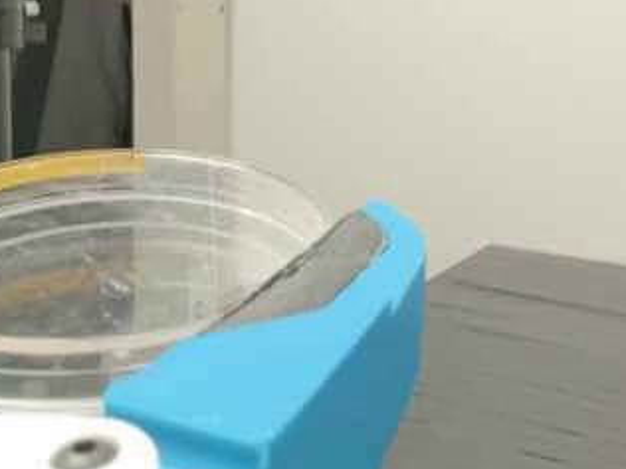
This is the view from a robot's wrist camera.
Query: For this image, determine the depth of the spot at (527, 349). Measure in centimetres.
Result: The spot at (527, 349) sits about 57.1 centimetres away.
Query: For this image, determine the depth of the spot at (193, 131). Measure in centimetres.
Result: The spot at (193, 131) sits about 40.7 centimetres away.
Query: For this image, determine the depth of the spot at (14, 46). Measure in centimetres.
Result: The spot at (14, 46) sits about 49.4 centimetres away.
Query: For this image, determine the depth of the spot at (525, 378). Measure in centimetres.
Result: The spot at (525, 378) sits about 51.8 centimetres away.
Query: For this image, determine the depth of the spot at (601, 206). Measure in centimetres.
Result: The spot at (601, 206) sits about 109.0 centimetres away.
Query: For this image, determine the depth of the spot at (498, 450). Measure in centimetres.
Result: The spot at (498, 450) sits about 42.5 centimetres away.
